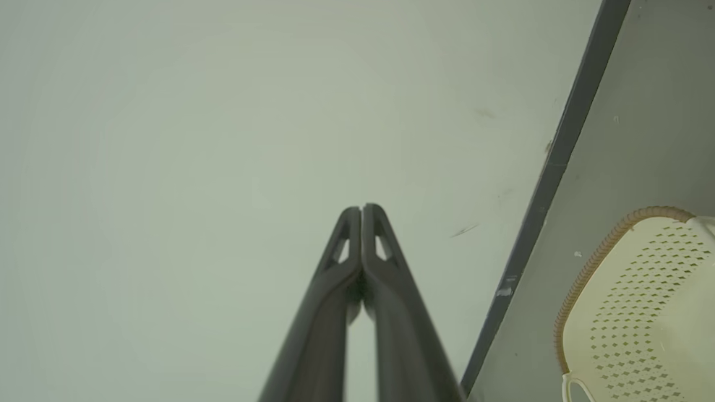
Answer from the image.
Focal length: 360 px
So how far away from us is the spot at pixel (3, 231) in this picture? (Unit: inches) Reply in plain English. From the lens, the spot at pixel (3, 231) is about 21.2 inches away.
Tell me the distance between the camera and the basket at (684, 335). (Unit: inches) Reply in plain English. The range from the camera to the basket at (684, 335) is 17.8 inches.
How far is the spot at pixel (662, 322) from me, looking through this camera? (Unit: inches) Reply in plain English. The z-distance from the camera to the spot at pixel (662, 322) is 18.6 inches.
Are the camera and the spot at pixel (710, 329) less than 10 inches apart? nope
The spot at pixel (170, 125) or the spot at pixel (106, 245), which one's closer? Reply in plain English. Between the spot at pixel (106, 245) and the spot at pixel (170, 125), the one that comes first in depth is the spot at pixel (170, 125).
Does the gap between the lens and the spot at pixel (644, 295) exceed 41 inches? nope
